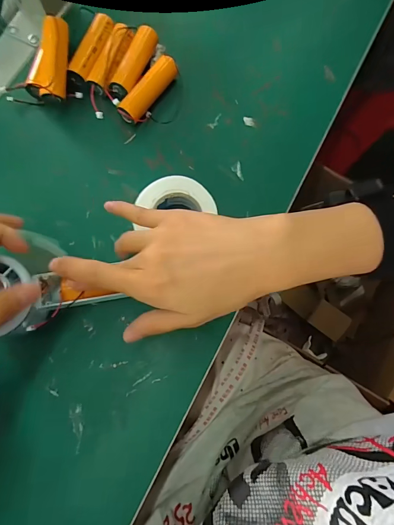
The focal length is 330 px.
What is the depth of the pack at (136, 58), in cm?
32.6
